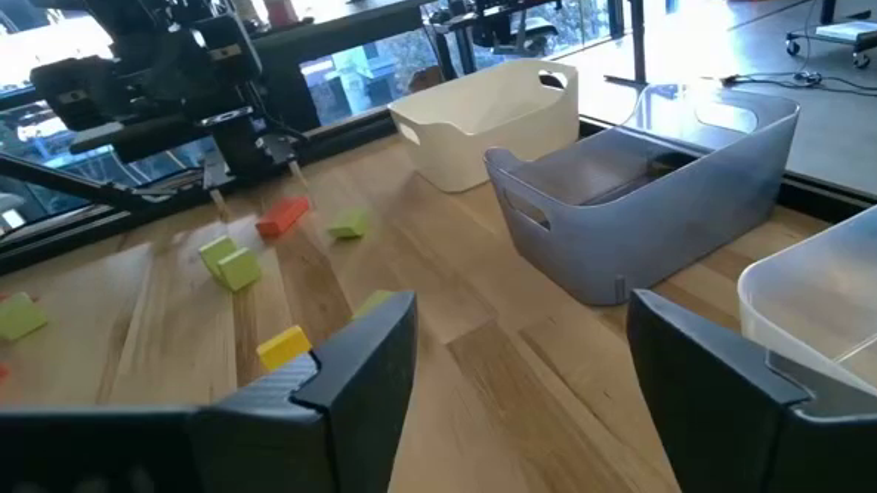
distance gripper fingertips→the light green block at <241, 273>?
A) 39.9 cm
B) 85.2 cm

A

How far must I push the gripper forward so the fingertips line up with the light green cube at <218, 249>?
A) 22.6 cm
B) 64.9 cm
C) 45.6 cm
D) 32.1 cm

D

How much lateral travel brings the tool tip in line with the light green cube at <218, 249>?
A) right by 26.3 cm
B) left by 26.3 cm

B

